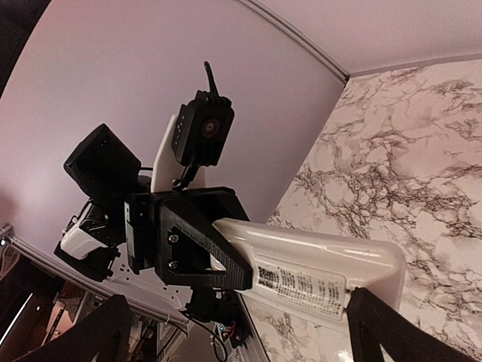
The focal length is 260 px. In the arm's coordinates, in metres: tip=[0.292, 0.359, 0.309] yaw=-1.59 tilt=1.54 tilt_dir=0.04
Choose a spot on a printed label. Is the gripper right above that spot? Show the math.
Printed label: at (317, 292)
Where the gripper would land: (318, 331)
Gap right in the image ~ 0.013 m
Gap up in the image ~ 0.012 m
Image right, in the arm's axes = (cos(yaw), sin(yaw)) = (cos(-1.59), sin(-1.59)) = (-0.019, -1.000)
Image up, in the arm's axes = (-sin(yaw), cos(yaw)) = (1.000, -0.019)
Move = gap right * image right + gap up * image up = 0.013 * (-0.019, -1.000) + 0.012 * (1.000, -0.019) = (0.012, -0.013) m
New position = tip + move = (0.292, 0.359) + (0.012, -0.013) = (0.304, 0.346) m
Distance to move = sqrt(0.012**2 + (-0.013)**2) = 0.018 m
Lined up (within 0.02 m)? 0.018 < 0.02, so yes
